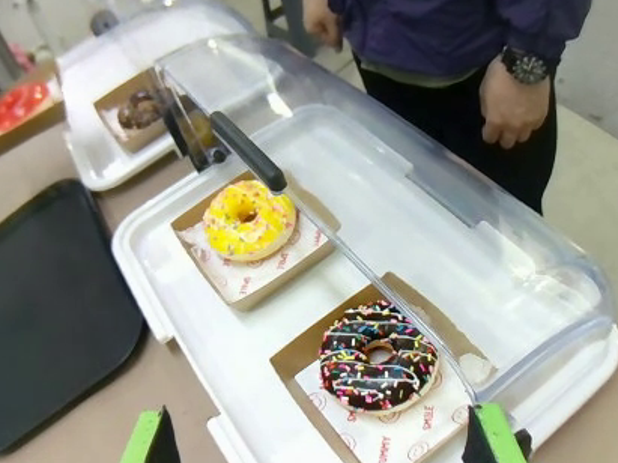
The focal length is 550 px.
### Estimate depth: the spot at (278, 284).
502 mm

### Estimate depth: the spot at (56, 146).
793 mm

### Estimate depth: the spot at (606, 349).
379 mm

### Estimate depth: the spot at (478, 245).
468 mm

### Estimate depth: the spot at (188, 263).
553 mm

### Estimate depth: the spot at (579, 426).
376 mm

